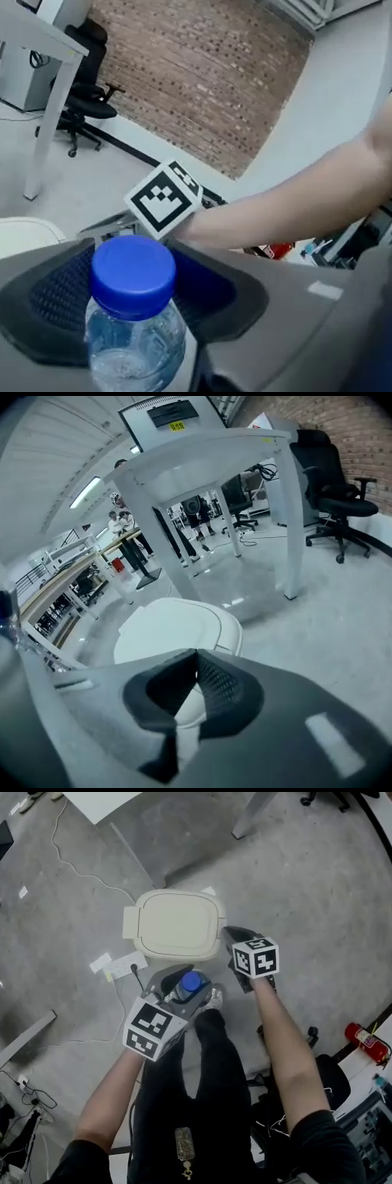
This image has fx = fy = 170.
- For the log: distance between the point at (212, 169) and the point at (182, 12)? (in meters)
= 1.90
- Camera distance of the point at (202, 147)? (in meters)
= 2.09
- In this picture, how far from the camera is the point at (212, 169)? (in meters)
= 2.23
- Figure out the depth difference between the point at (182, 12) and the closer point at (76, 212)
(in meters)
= 0.51
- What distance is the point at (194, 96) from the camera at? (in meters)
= 1.79
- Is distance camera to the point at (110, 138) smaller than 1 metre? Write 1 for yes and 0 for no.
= 0
